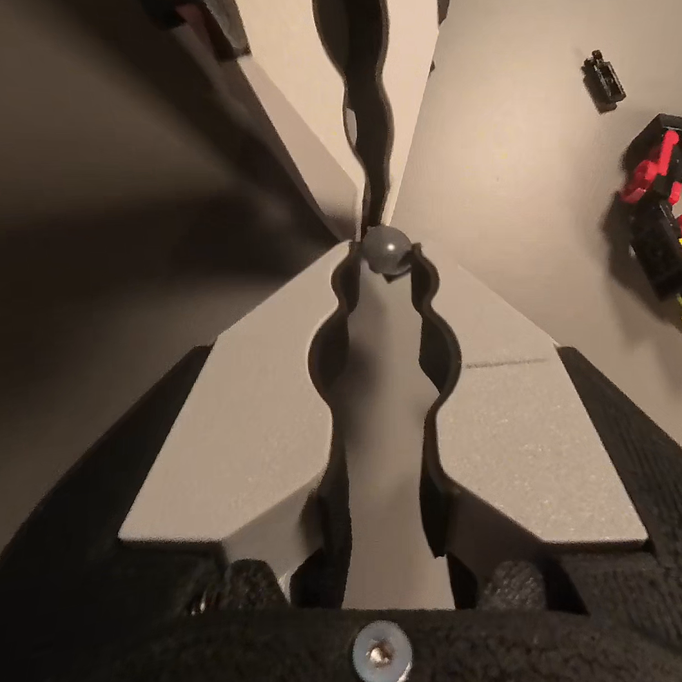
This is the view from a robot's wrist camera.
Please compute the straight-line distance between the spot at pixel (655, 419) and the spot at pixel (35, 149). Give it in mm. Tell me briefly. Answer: 215 mm or so.
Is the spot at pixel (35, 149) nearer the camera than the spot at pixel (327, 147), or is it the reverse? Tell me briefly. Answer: The spot at pixel (327, 147), it seems.
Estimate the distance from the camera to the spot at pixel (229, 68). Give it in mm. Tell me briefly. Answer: Roughly 120 mm.
